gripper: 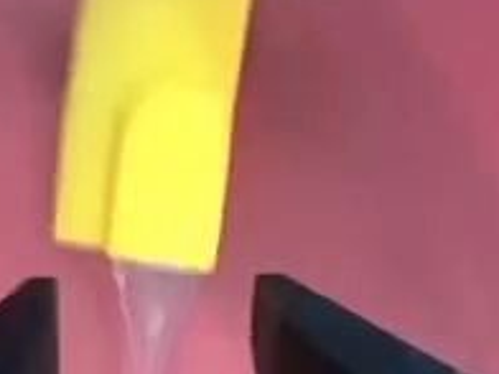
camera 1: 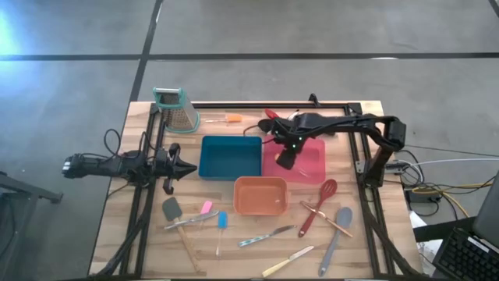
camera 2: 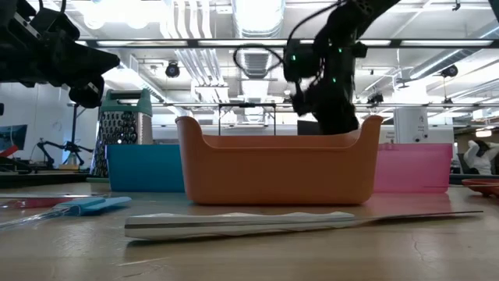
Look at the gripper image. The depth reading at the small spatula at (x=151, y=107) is 14.4cm.
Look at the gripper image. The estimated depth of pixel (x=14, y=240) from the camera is 17.1cm.
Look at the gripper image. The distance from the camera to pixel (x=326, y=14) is 16.4cm.
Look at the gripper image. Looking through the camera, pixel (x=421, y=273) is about 17.7cm away.
